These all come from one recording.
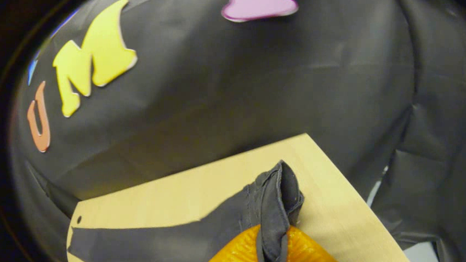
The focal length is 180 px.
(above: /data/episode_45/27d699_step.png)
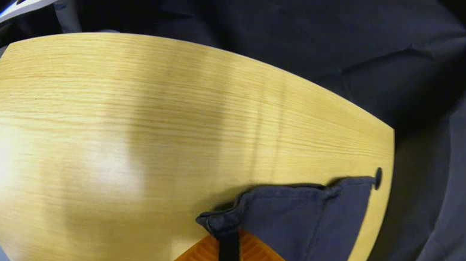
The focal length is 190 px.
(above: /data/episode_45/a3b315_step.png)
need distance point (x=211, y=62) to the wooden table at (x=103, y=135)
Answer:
118 mm
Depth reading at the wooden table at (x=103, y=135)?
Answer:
125 mm
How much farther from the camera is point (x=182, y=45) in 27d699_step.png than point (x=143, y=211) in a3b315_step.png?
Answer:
213 mm
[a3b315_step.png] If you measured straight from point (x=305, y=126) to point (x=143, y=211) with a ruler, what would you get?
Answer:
201 mm
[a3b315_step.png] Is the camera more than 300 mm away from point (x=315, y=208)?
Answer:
no
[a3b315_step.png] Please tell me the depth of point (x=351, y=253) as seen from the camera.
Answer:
291 mm
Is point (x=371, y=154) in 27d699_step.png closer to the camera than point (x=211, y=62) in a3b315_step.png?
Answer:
no
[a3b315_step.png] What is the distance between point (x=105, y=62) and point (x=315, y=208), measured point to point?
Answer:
292 mm
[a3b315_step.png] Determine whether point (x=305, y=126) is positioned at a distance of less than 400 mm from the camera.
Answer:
yes
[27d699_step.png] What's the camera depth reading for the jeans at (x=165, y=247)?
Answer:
258 mm
